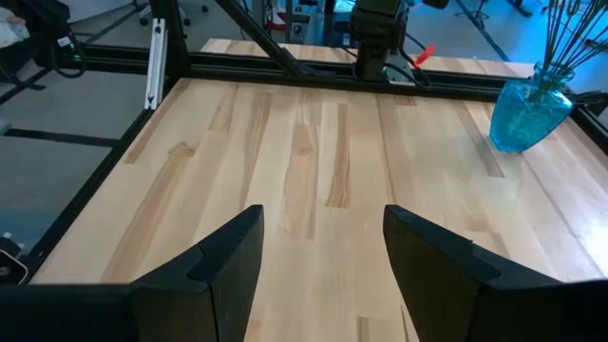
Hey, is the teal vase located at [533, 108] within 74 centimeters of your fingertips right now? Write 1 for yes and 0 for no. 1
